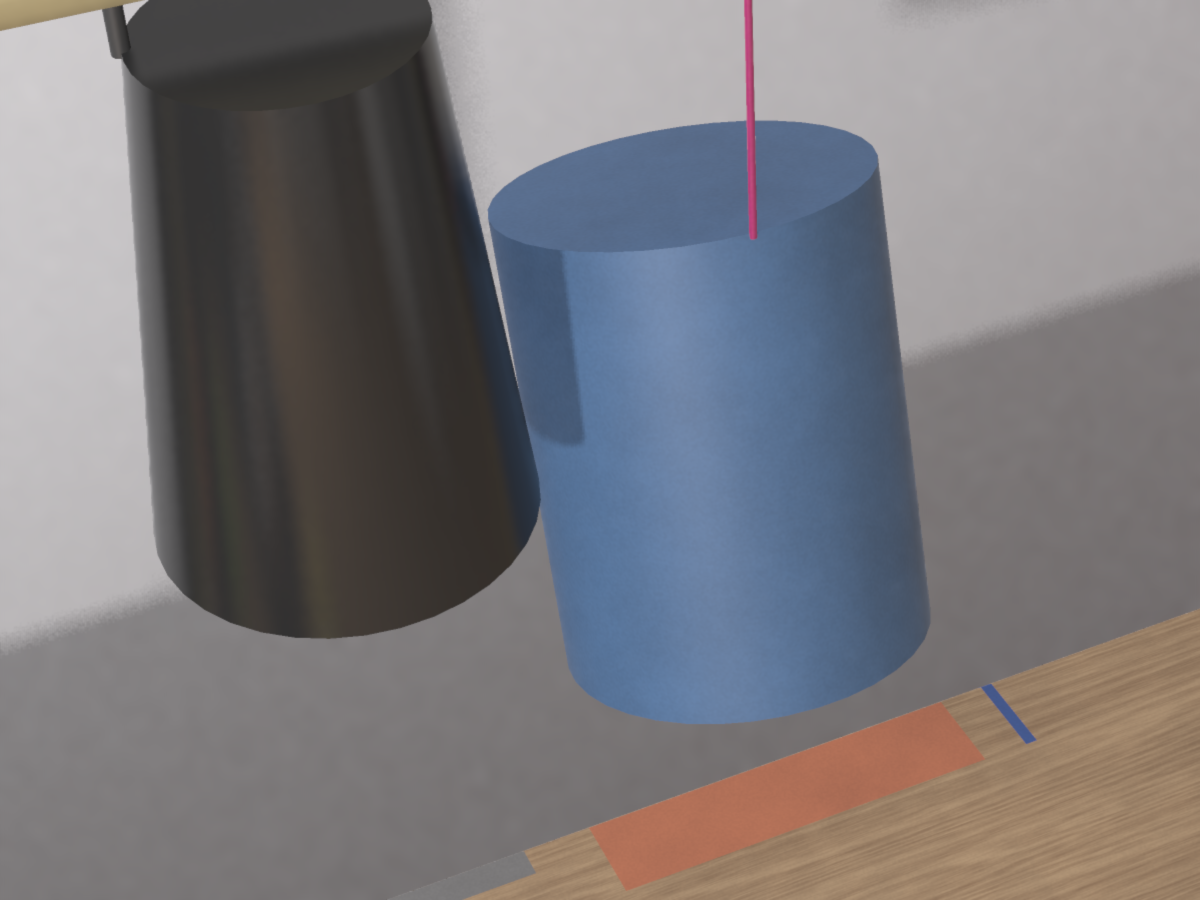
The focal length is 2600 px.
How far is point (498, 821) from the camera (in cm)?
126.0
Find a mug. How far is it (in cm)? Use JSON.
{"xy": [717, 418], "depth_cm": 50.4}
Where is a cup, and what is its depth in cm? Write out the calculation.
Pixel: (317, 319)
Endpoints: (139, 326), (498, 301)
Size in the image = √((498 − 139)² + (326 − 301)²) = 360 px
Real size ≈ 6.2 cm
Distance from the camera = focal length × real size ÷ size in the image = 2600 × 6.2 ÷ 360 = 44.8 cm
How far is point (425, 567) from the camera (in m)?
0.460
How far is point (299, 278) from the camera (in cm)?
42.4
